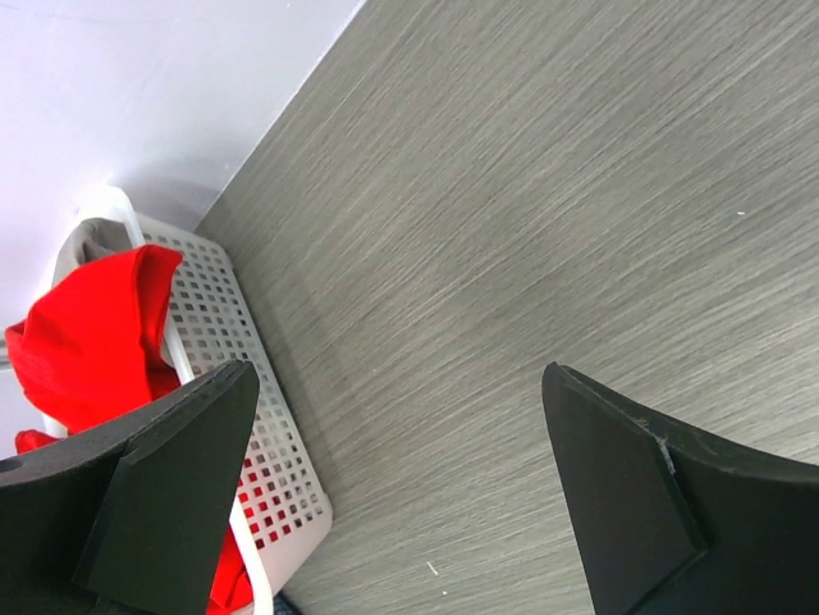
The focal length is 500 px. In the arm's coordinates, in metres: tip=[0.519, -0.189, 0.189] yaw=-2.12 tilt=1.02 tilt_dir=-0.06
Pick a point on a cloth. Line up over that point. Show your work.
Cloth: at (83, 352)
Where the gripper would land: (579, 336)
Gap right in the image ~ -0.264 m
Gap up in the image ~ -0.014 m
Image right, in the arm's axes = (cos(yaw), sin(yaw)) = (cos(-2.12), sin(-2.12)) = (-0.522, -0.853)
Image up, in the arm's axes = (-sin(yaw), cos(yaw)) = (0.853, -0.522)
Move = gap right * image right + gap up * image up = -0.264 * (-0.522, -0.853) + (-0.014) * (0.853, -0.522) = (0.126, 0.233) m
Goal = tip + move = (0.519, -0.189) + (0.126, 0.233) = (0.645, 0.044) m
Length of the move = sqrt(0.126**2 + 0.233**2) = 0.265 m
Lined up to begin with (within 0.02 m)? 0.265 >= 0.02, so no
